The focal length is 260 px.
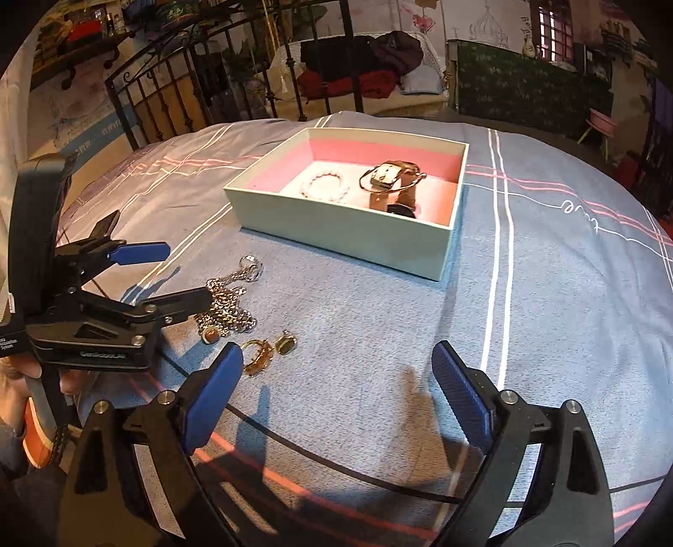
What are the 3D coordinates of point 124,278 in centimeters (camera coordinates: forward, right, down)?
(23.0, -24.9, 0.8)

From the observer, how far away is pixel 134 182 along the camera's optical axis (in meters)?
0.49

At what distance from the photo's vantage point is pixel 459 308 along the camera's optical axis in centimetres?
15.6

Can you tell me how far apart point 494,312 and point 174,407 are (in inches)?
7.12

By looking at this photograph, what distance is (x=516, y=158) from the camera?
0.28 meters

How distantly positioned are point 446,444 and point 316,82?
1.62 m

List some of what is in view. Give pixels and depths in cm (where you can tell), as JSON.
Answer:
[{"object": "small gold stud", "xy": [286, 343], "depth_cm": 15.5}, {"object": "pale box", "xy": [349, 232], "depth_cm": 18.1}, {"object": "pearl bracelet", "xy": [326, 187]}, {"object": "watch", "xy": [391, 181], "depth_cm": 17.4}, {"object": "gold ring", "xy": [259, 358]}]

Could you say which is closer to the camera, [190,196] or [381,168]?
[381,168]

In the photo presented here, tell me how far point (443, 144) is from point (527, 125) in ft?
8.24

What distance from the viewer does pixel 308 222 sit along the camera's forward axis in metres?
0.20

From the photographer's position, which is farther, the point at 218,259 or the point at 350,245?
the point at 218,259

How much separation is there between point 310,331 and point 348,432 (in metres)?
0.07

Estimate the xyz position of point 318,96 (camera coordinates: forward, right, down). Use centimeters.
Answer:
(123.2, -9.9, -100.1)

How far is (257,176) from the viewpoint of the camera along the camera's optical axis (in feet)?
0.82

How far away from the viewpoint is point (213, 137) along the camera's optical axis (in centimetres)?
53.9

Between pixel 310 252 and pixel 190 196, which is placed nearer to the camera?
pixel 310 252

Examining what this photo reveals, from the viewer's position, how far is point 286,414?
12.5 centimetres

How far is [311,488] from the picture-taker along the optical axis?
93 mm
